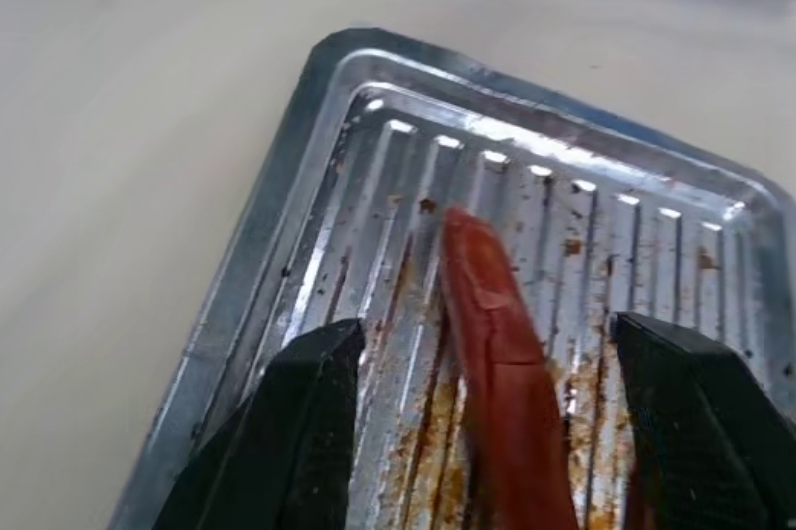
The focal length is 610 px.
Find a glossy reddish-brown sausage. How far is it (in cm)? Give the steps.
Position in the image: (501, 423)
Endpoints: (471, 438), (562, 422)
Size in pixels = sqrt((562 - 471)**2 + (438 - 422)**2) = 92 px
True size ~ 1.9 cm
Distance = focal length * true size / size in pixels = 610 * 1.9 / 92 = 12.6 cm
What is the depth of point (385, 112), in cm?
15.4
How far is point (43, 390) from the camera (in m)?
0.115
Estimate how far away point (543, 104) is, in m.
0.163
